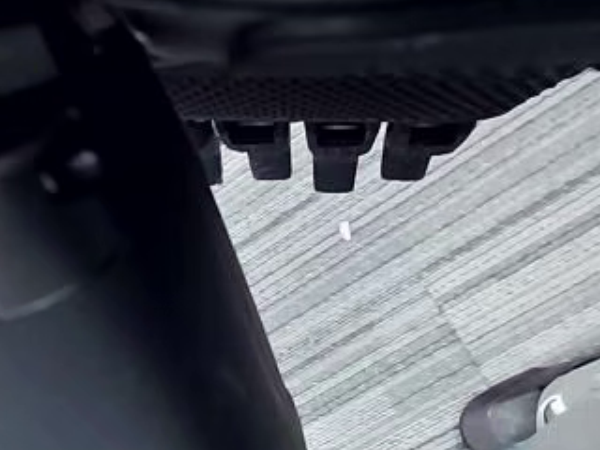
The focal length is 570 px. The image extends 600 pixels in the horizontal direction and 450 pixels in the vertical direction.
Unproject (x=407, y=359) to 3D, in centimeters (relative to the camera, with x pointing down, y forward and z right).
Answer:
(14.0, 58.4, 11.2)

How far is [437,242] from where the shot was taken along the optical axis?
0.589 m

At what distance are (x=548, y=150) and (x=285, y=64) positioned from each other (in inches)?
22.42

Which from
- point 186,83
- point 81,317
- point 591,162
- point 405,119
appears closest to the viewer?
point 81,317

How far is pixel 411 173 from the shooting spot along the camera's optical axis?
0.132 meters

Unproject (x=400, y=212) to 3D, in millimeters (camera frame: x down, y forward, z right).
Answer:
(-13, 602, 106)

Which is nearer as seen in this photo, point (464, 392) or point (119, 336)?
point (119, 336)

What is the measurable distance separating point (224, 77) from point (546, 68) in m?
0.036

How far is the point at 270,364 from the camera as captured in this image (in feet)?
0.214

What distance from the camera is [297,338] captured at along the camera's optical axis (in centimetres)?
61.7

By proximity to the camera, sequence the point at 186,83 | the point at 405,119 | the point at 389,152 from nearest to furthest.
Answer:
the point at 186,83
the point at 405,119
the point at 389,152

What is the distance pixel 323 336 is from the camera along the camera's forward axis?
610 millimetres

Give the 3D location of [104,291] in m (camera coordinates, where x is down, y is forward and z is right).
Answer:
(0.005, 0.045, -0.016)

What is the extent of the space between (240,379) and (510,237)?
1.830 ft

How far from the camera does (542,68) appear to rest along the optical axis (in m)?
0.065

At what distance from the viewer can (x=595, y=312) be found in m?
0.544

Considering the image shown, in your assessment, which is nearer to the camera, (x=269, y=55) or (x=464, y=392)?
(x=269, y=55)

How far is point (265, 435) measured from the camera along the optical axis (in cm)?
5.9

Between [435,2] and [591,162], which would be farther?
[591,162]

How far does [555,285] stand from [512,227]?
6.9 centimetres

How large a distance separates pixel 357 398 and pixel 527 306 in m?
0.196

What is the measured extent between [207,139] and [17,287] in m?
0.070

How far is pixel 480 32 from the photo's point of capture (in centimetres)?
5.7
